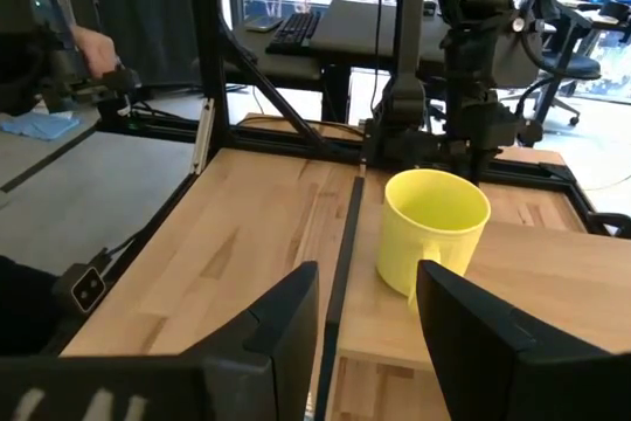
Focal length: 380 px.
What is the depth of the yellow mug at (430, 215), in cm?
33.8
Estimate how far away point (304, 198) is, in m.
0.69
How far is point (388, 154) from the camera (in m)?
0.77
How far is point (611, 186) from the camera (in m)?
2.48
